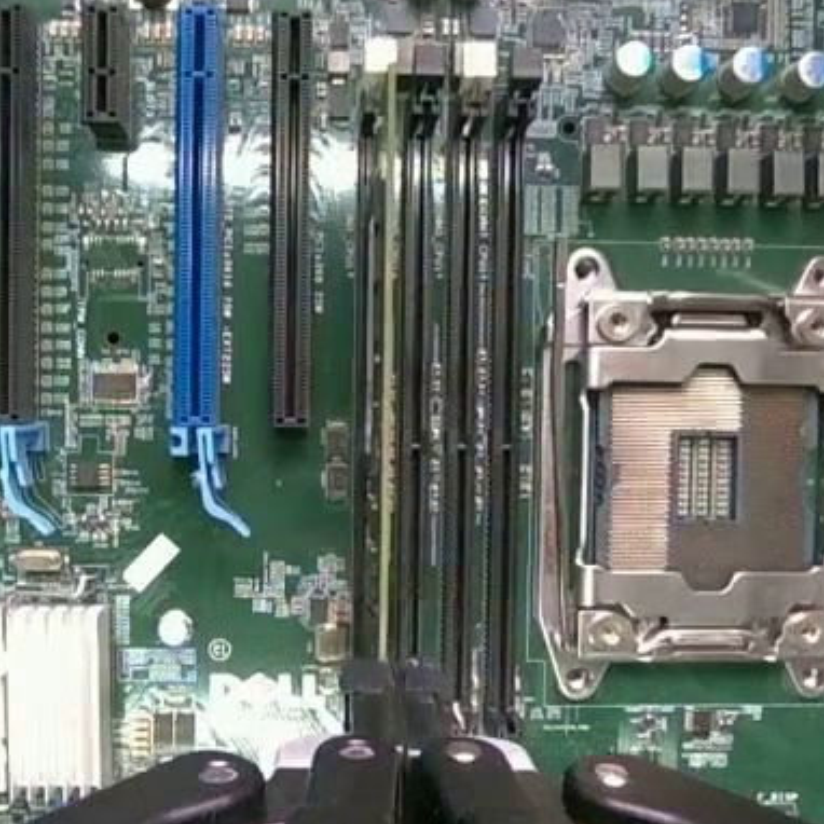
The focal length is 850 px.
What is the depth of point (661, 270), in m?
0.196
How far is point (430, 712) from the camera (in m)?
0.134
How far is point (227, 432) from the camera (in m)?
0.190
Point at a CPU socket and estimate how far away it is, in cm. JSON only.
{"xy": [704, 471], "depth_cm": 19.6}
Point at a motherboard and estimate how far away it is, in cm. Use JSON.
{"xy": [234, 303], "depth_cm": 19.3}
